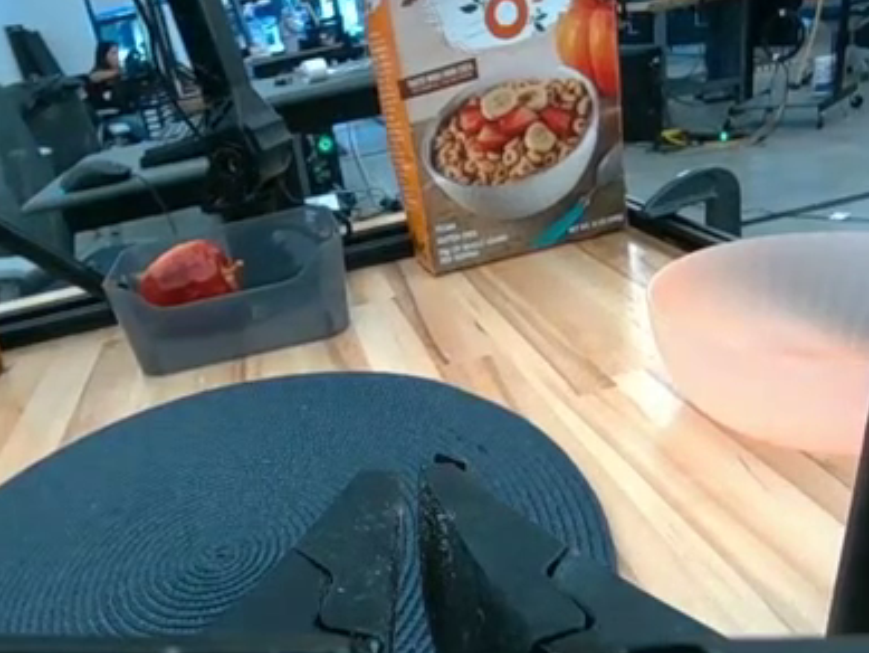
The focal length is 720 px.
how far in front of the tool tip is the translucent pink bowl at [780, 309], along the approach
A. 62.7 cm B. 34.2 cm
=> B. 34.2 cm
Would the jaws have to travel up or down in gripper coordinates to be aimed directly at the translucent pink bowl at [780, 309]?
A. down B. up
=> A. down
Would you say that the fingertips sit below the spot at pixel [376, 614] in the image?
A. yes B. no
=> B. no
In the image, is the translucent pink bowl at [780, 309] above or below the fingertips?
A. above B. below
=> A. above
